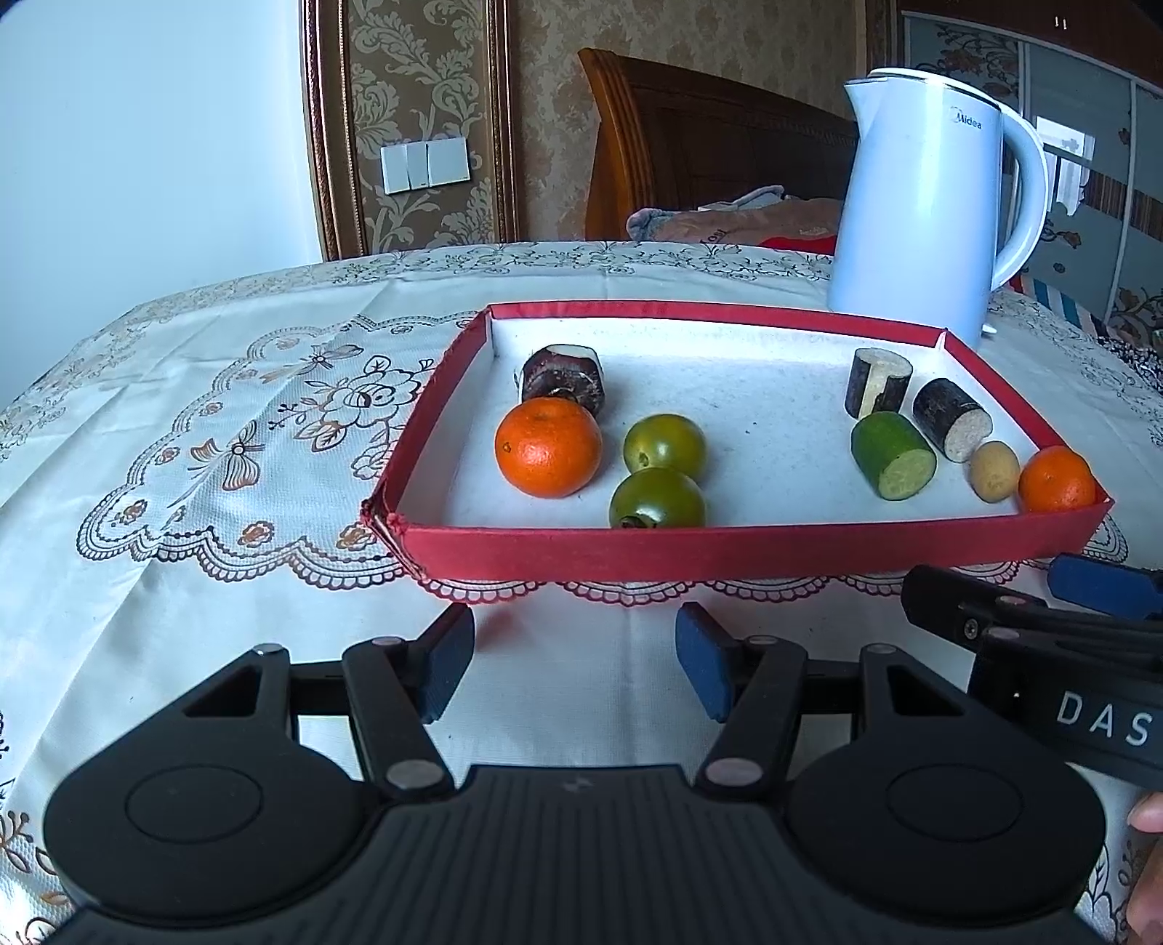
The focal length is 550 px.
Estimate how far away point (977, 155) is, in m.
0.273
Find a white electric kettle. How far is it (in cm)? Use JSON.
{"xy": [918, 254], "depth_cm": 33.5}
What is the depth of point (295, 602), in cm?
18.0
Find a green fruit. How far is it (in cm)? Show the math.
Location: (656, 496)
Edges: (612, 497), (702, 497)
Size in pixels = 702 − 612 = 90 px
Real size ≈ 3.1 cm
Depth = focal length × real size / size in pixels = 550 × 3.1 / 90 = 18.9 cm
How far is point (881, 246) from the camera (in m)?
0.353
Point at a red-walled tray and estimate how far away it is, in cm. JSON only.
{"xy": [757, 375], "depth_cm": 30.7}
